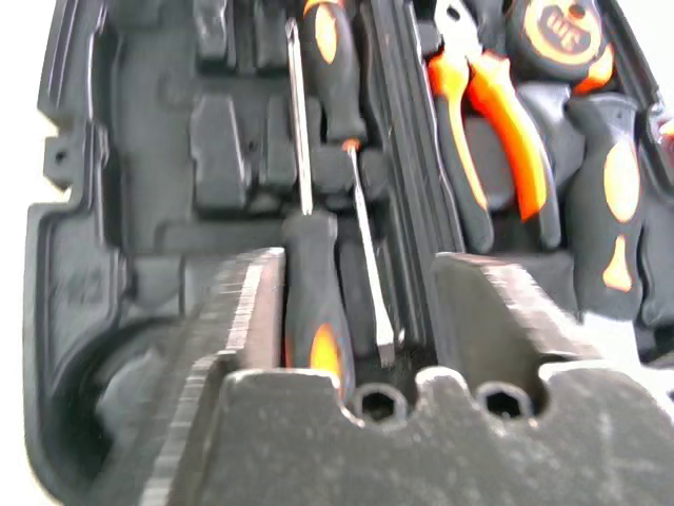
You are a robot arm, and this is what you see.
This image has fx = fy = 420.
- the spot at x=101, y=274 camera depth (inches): 5.7
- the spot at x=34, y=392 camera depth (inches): 4.9
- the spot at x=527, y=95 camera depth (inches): 8.1
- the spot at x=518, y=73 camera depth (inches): 8.4
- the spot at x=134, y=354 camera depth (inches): 5.9
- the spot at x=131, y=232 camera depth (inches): 6.6
